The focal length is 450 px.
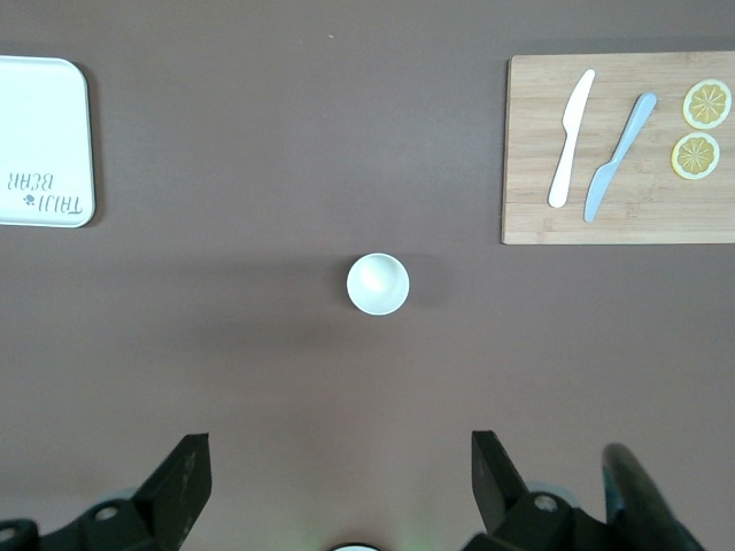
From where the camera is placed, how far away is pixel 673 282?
611 mm

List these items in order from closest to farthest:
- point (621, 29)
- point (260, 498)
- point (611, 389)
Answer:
1. point (621, 29)
2. point (611, 389)
3. point (260, 498)

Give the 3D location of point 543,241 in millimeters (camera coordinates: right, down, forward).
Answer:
(233, -48, 595)

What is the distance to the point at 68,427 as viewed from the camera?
2.219 ft

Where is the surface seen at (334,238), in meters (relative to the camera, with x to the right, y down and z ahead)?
(-0.049, -0.054, 0.615)

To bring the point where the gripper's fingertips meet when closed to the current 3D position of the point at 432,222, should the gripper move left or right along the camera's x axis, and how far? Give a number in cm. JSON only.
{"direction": "right", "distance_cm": 9.6}

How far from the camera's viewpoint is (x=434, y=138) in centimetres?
58.8

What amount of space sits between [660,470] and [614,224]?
38.5cm

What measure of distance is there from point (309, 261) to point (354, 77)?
0.25 metres

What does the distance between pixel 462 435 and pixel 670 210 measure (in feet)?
1.39

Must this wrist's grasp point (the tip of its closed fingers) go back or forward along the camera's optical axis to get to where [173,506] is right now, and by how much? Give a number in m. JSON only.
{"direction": "back", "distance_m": 0.042}

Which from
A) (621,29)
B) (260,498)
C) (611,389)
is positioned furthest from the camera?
(260,498)

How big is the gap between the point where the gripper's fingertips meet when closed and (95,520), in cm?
8.2

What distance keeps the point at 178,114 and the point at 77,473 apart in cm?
57.3

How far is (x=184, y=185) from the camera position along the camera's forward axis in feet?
1.99

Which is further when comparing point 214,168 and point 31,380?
point 31,380

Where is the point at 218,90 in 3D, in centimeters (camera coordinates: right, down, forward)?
(-20.0, -24.8, 58.4)

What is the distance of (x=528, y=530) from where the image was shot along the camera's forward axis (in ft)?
0.31

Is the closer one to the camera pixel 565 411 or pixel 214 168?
pixel 214 168

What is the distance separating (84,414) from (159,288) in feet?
0.78

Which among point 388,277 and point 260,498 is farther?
point 260,498

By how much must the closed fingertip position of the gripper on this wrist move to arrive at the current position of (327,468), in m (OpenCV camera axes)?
(-0.054, 0.233, 0.513)

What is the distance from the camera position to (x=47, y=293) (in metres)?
0.64

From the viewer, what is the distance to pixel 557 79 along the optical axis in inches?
22.05

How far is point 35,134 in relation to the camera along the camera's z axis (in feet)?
1.96

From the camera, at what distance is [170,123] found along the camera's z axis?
1.947ft

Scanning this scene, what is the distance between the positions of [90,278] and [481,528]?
2.294ft
